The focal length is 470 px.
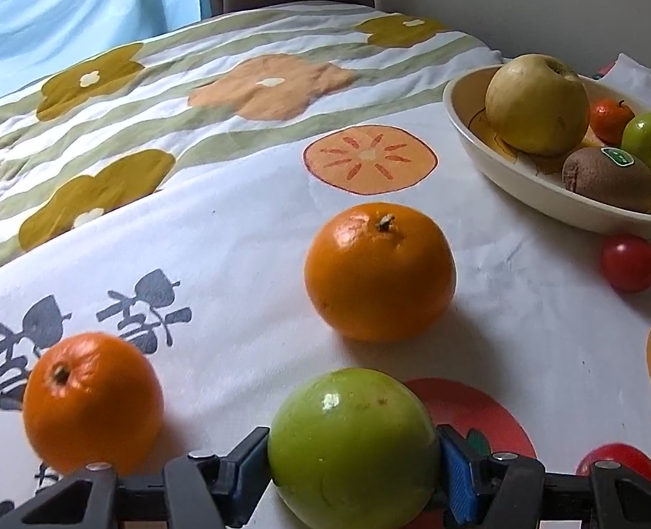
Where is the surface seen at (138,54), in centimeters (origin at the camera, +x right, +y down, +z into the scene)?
(-43.8, -50.5, 96.5)

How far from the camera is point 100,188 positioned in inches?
24.33

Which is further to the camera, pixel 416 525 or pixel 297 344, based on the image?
pixel 297 344

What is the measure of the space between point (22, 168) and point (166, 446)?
790mm

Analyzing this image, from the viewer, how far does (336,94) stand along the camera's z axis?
0.774 m

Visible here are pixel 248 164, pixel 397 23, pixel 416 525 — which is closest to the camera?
pixel 416 525

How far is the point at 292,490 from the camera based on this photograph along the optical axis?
11.6 centimetres

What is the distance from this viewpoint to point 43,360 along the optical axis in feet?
0.493

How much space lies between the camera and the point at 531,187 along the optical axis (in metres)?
0.228

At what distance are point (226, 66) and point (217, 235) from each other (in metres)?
0.747

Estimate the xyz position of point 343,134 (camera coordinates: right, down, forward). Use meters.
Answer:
(0.012, -0.092, 0.323)

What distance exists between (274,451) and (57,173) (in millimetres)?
739

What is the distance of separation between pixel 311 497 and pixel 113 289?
16.9cm

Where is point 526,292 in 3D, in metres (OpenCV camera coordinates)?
(0.098, 0.012, 0.214)

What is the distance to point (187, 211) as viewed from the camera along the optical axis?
0.893 feet

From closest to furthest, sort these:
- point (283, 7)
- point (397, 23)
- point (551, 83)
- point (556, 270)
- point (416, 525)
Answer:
point (416, 525) → point (556, 270) → point (551, 83) → point (397, 23) → point (283, 7)

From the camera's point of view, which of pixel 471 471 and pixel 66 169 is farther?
pixel 66 169

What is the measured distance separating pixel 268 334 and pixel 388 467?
4.21 inches

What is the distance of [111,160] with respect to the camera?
666 mm

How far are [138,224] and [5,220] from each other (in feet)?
1.752

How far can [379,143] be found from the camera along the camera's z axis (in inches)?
12.24

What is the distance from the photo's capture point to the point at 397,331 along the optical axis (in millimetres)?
178

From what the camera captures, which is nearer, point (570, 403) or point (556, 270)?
point (570, 403)
